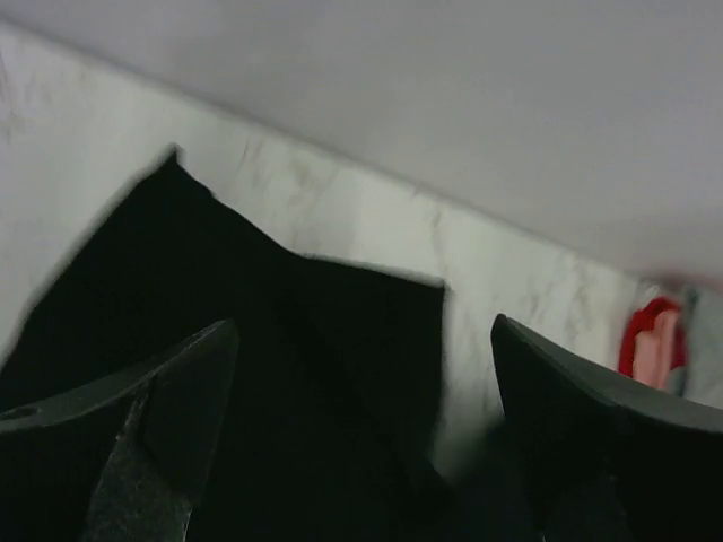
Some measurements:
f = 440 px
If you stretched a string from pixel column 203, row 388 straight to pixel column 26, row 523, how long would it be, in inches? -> The 3D distance between pixel column 203, row 388 and pixel column 26, row 523 comes to 2 inches.
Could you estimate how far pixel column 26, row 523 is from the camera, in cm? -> Pixel column 26, row 523 has a depth from the camera of 6 centimeters.
